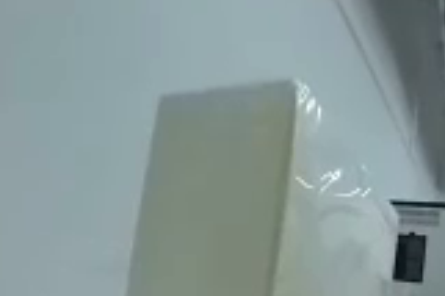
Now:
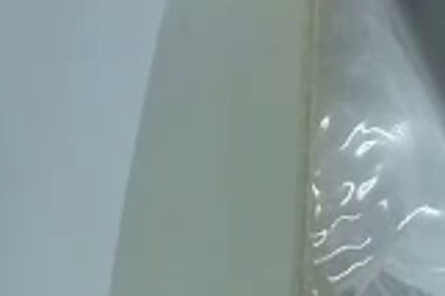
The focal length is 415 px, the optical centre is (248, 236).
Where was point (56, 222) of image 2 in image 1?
[24, 142]
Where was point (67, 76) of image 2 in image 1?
out of view
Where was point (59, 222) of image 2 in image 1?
[26, 142]
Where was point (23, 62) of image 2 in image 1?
out of view
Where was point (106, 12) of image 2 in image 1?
out of view
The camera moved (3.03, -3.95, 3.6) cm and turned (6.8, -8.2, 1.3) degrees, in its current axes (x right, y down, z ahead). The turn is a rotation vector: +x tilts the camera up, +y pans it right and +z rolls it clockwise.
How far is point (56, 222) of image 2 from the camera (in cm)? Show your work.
In image 1: (24, 142)
Lens distortion: too large to triangulate
Depth ~ 53.9 cm
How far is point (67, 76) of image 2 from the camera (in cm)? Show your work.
In image 1: out of view, so can't triangulate
Depth ~ 54.2 cm
